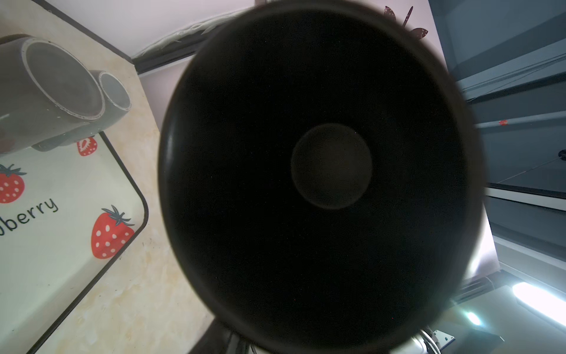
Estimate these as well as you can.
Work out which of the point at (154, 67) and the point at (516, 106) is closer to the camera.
the point at (154, 67)
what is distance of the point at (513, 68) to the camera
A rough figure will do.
179 centimetres
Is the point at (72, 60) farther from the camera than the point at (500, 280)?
no
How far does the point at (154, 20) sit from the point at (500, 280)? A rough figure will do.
136 centimetres
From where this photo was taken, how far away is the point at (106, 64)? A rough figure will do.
44 centimetres
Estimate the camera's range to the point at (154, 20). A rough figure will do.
51 centimetres
